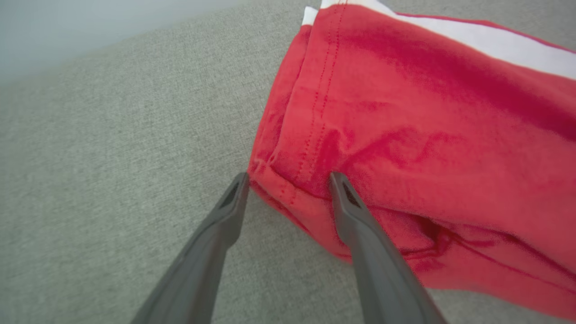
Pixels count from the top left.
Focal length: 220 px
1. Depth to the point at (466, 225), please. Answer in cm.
Approx. 9.1 centimetres.
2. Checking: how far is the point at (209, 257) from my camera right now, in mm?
Approx. 65 millimetres.
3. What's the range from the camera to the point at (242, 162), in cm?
Approx. 11.5 centimetres.
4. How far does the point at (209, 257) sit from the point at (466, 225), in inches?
Approx. 4.0 inches.
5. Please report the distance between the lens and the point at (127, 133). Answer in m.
Approx. 0.130 metres.
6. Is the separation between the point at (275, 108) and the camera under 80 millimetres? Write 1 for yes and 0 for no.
0
